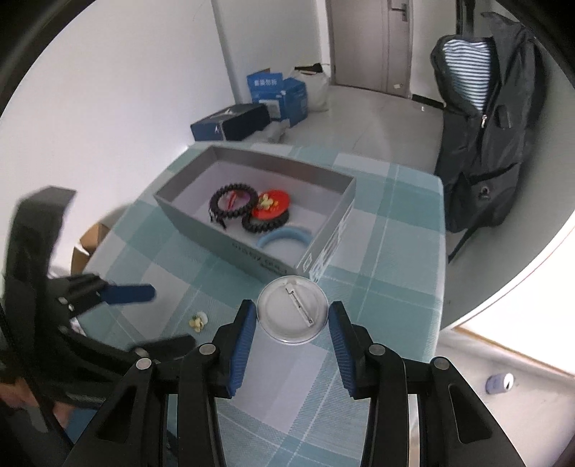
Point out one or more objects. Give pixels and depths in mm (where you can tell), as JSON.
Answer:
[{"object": "red disc", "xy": [271, 203], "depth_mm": 222}, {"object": "blue ring", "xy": [282, 234]}, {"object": "grey box", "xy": [251, 257], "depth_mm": 156}, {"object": "round pin badge", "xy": [291, 310], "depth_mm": 122}, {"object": "desk", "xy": [373, 309], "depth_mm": 168}]

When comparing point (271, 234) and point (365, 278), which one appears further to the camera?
point (271, 234)

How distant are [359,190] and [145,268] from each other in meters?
0.271

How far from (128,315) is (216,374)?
19.7 cm

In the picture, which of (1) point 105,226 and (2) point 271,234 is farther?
(1) point 105,226

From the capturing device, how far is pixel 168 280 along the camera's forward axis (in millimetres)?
208

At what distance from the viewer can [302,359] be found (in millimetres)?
153

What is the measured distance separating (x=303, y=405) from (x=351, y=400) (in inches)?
1.37

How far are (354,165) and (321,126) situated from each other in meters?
1.173

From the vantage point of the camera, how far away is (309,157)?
0.965 ft

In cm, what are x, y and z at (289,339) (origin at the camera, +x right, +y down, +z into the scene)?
(-0.2, 4.9, 11.5)

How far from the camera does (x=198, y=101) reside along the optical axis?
89.9 centimetres

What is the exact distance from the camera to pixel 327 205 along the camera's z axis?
214mm

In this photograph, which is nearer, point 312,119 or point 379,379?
point 379,379

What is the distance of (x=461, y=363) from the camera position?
43.3cm

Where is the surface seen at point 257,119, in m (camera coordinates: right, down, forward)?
(-0.182, -0.662, 0.981)

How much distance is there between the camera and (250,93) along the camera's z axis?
1.169 m

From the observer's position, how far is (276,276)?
157 millimetres
